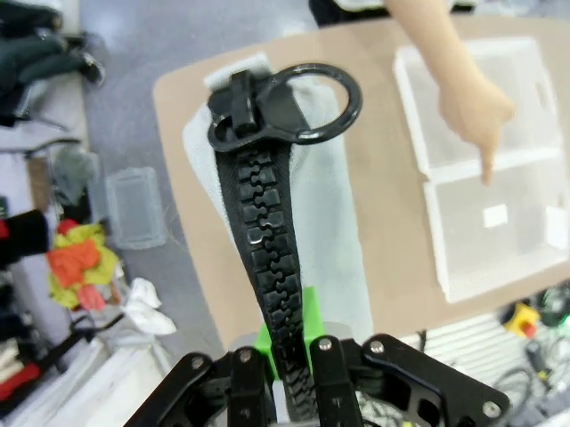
**Question:** Depth order question: does pixel <245, 365> come after pixel <372, 207> going away from the camera? True or false?
**Answer:** False.

**Question:** Depth order question: does pixel <550, 101> come after pixel <26, 311> going away from the camera? True or false?
**Answer:** False.

**Question:** What is the distance between the camera and pixel <471, 208> in centimeters?
**Answer:** Its depth is about 52.3 cm.

**Question:** Say the depth of pixel <560, 189>. (in centimeters)
**Answer:** I'd estimate 44.1 cm.

**Question:** Depth reading at pixel <322, 57> in centimeters?
**Answer:** 50.0 cm.

**Question:** Find the real distance, not the image one, between pixel <245, 365> and pixel <560, 189>. (in centimeters)
**Answer:** Looks like 63.0 cm.

